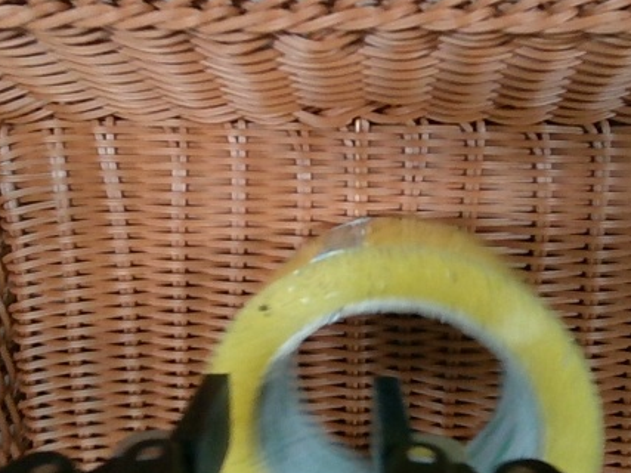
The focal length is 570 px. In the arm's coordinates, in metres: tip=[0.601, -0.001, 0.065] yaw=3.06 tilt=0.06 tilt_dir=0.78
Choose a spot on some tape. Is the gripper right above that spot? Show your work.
Tape: at (420, 274)
Where the gripper would land: (315, 351)
Error right in the image ≈ 0.033 m
Error up in the image ≈ 0.046 m
Image right, in the arm's axes = (cos(yaw), sin(yaw)) = (cos(3.06), sin(3.06)) = (-0.997, 0.082)
Image up, in the arm's axes = (-sin(yaw), cos(yaw)) = (-0.082, -0.997)
Move = error right * image right + error up * image up = 0.033 * (-0.997, 0.082) + 0.046 * (-0.082, -0.997) = (-0.037, -0.043) m
Target = tip + move = (0.601, -0.001) + (-0.037, -0.043) = (0.564, -0.044) m
Length of the move = sqrt((-0.037)^2 + (-0.043)^2) = 0.057 m
Lined up (within 0.02 m)? 0.057 >= 0.02, so no
